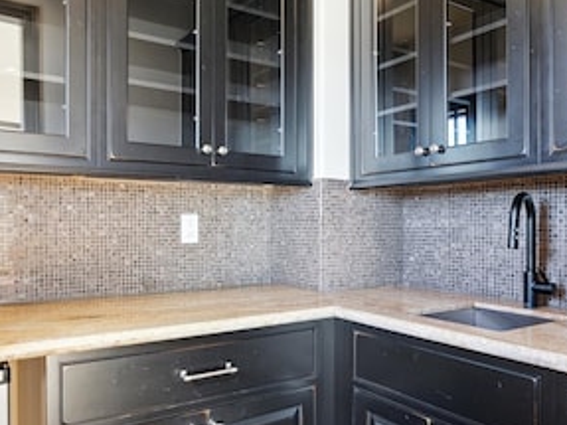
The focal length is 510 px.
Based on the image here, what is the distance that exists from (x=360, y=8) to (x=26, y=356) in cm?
184

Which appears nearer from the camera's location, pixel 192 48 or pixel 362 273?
pixel 192 48

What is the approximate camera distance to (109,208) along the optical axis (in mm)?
1960

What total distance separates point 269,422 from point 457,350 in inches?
25.3

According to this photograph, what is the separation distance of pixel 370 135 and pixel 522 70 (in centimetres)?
66

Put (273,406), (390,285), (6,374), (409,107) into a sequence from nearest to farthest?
(6,374)
(273,406)
(409,107)
(390,285)

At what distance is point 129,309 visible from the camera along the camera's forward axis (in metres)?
1.68

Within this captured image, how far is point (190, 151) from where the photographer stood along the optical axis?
1.82m

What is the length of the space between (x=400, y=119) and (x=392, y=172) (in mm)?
209

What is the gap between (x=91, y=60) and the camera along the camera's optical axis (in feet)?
5.29

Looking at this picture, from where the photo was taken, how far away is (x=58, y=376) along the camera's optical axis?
1246 mm

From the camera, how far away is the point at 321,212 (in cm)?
213

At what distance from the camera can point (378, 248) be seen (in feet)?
7.52

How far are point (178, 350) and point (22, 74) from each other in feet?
3.17

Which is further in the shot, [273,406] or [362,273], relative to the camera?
[362,273]

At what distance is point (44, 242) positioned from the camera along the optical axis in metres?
1.81

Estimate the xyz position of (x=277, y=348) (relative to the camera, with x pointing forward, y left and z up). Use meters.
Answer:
(1.66, 0.03, -0.45)

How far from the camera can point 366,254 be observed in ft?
7.38

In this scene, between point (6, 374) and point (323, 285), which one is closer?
point (6, 374)

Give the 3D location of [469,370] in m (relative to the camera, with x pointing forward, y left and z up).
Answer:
(1.37, -0.48, -0.42)

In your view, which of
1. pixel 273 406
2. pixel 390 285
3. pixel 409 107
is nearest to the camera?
pixel 273 406

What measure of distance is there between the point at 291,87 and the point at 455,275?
3.42 feet

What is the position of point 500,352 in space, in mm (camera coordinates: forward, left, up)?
(1277, -528, -347)
